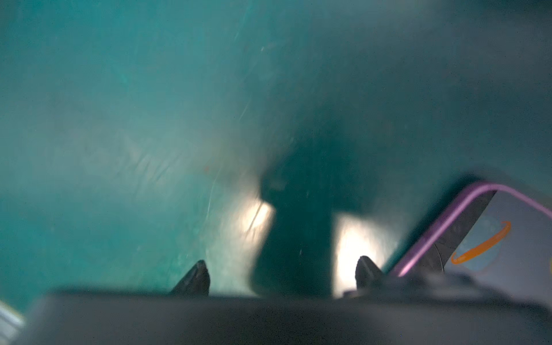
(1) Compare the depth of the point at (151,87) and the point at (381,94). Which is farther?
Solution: the point at (151,87)
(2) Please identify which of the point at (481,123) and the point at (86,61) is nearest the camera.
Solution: the point at (481,123)
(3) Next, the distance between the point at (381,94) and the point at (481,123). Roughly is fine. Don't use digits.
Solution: fifty-one millimetres
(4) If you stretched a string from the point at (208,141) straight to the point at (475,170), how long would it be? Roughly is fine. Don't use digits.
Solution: one hundred fifty-seven millimetres
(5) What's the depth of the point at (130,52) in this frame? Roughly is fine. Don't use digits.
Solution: one hundred thirty-six millimetres
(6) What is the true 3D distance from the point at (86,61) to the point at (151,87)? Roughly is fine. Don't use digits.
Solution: fifty-nine millimetres
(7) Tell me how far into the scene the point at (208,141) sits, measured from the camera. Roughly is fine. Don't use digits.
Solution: one hundred thirty-four millimetres
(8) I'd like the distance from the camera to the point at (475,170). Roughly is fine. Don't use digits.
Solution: one hundred two millimetres
